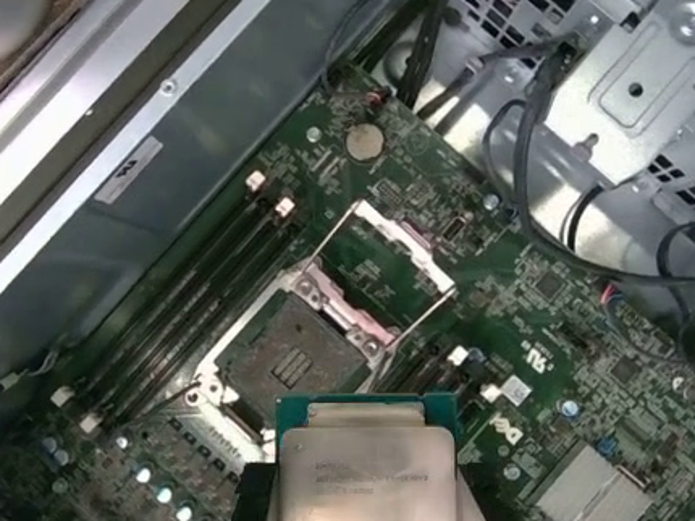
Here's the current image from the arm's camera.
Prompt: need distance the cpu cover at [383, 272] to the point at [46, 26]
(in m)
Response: 0.240 metres or so.

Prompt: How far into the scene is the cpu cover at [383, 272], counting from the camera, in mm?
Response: Somewhere near 340 millimetres.

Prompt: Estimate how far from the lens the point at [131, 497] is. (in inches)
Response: About 13.1 inches.

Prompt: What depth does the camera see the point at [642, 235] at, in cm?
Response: Roughly 35.6 centimetres.

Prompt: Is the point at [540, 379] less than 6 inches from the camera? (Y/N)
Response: N

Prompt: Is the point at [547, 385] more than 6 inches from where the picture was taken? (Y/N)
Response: Y

